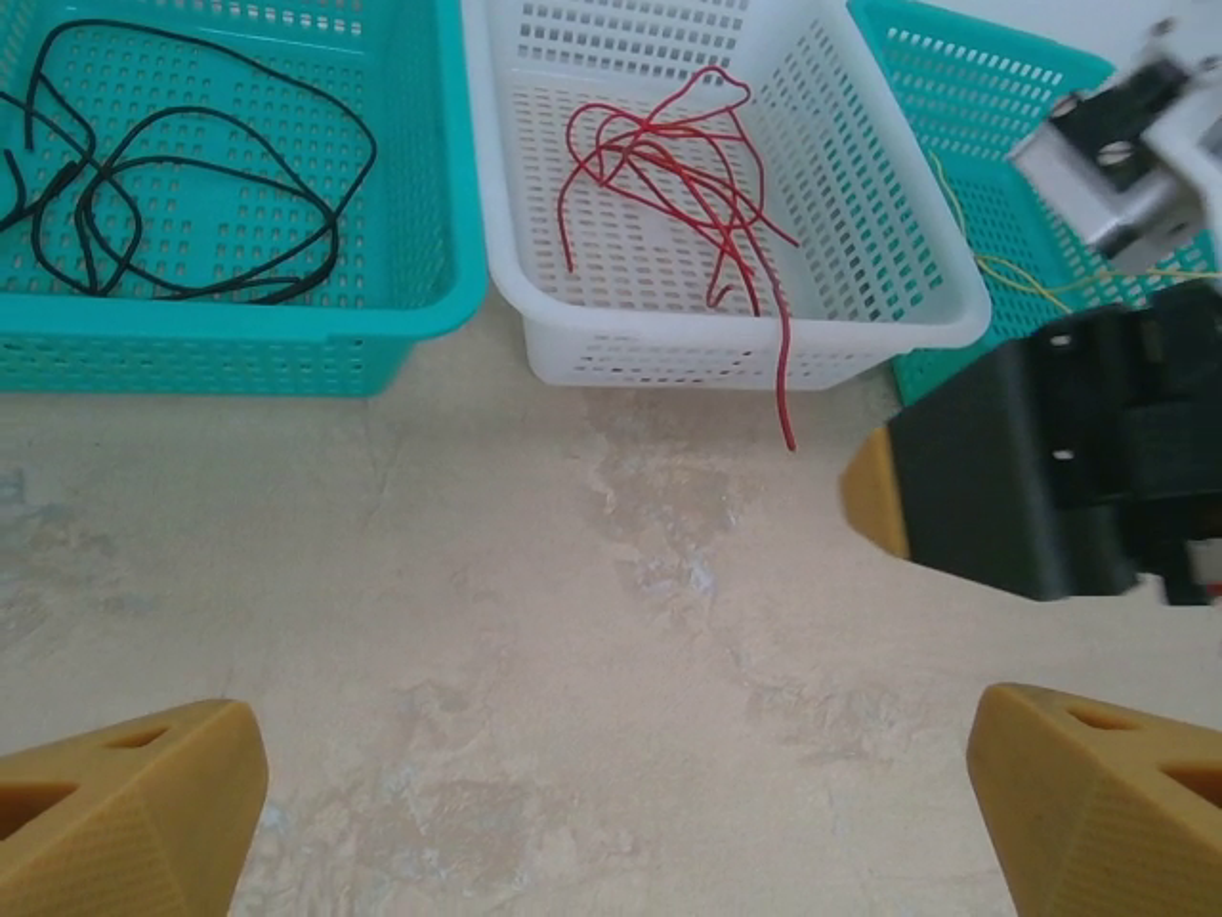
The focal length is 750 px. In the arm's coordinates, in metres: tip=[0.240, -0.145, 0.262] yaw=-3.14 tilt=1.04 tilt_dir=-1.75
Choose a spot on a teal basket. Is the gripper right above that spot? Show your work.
Teal basket: at (409, 277)
Spot straight below the gripper: (422, 855)
Error right in the image ~ -0.047 m
Error up in the image ~ 0.253 m
Image right, in the arm's axes = (cos(yaw), sin(yaw)) = (cos(-3.14), sin(-3.14)) = (-1.000, -0.002)
Image up, in the arm's axes = (-sin(yaw), cos(yaw)) = (0.002, -1.000)
Move = error right * image right + error up * image up = -0.047 * (-1.000, -0.002) + 0.253 * (0.002, -1.000) = (0.048, -0.253) m
Target = tip + move = (0.240, -0.145) + (0.048, -0.253) = (0.288, -0.398) m
Length of the move = sqrt(0.048**2 + (-0.253)**2) = 0.258 m
Lined up (within 0.02 m)? 0.258 >= 0.02, so no
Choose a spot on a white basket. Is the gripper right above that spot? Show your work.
White basket: at (881, 281)
Spot straight below the gripper: (422, 855)
Error right in the image ~ 0.221 m
Error up in the image ~ 0.306 m
Image right, in the arm's axes = (cos(yaw), sin(yaw)) = (cos(-3.14), sin(-3.14)) = (-1.000, -0.002)
Image up, in the arm's axes = (-sin(yaw), cos(yaw)) = (0.002, -1.000)
Move = error right * image right + error up * image up = 0.221 * (-1.000, -0.002) + 0.306 * (0.002, -1.000) = (-0.220, -0.306) m
Target = tip + move = (0.240, -0.145) + (-0.220, -0.306) = (0.020, -0.451) m
Length of the move = sqrt((-0.220)**2 + (-0.306)**2) = 0.377 m
Lined up (within 0.02 m)? 0.377 >= 0.02, so no
